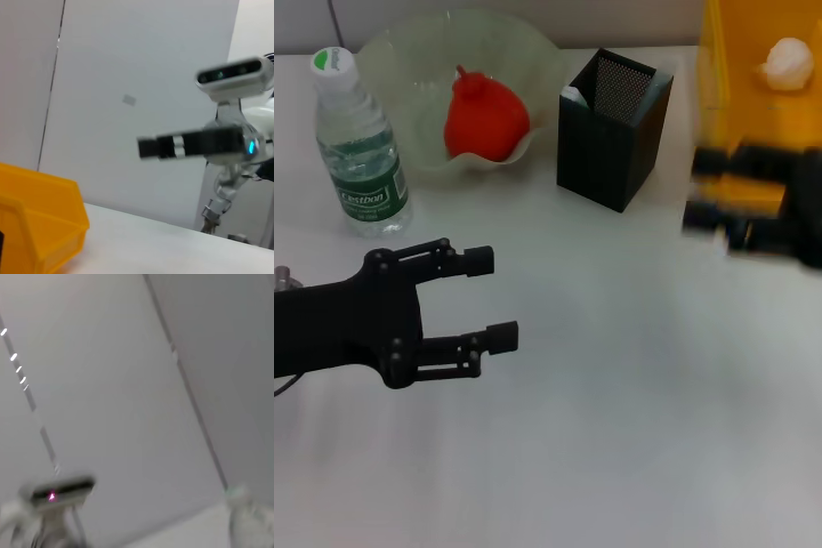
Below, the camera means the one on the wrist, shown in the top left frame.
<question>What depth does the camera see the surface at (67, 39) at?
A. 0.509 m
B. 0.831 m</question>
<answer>B</answer>
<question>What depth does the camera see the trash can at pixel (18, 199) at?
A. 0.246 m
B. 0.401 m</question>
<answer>B</answer>
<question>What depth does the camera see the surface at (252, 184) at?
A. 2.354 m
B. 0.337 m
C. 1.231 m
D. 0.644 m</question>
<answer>A</answer>
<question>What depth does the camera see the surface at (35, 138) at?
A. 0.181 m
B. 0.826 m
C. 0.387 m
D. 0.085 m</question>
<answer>B</answer>
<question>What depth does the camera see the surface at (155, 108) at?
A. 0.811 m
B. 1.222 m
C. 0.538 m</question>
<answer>A</answer>
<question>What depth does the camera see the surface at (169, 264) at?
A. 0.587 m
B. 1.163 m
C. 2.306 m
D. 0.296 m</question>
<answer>A</answer>
